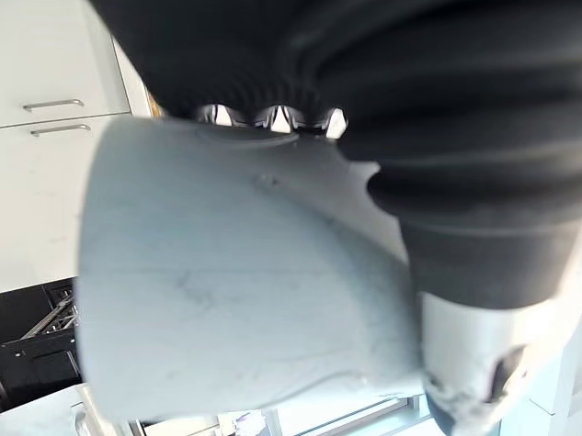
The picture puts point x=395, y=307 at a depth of 73 millimetres.
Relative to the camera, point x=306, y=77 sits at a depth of 60 millimetres.
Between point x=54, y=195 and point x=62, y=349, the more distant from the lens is point x=54, y=195.
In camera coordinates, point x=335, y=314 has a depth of 72 millimetres.
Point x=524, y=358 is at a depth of 66 millimetres.
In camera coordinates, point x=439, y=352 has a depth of 71 millimetres.
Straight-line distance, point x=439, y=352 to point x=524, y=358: 19 millimetres.
